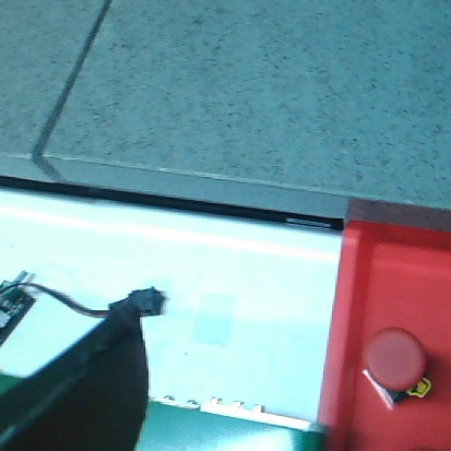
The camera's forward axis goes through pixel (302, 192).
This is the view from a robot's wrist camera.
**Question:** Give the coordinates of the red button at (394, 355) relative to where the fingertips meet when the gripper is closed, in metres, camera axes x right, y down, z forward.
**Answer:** (0.054, 0.069, 0.219)

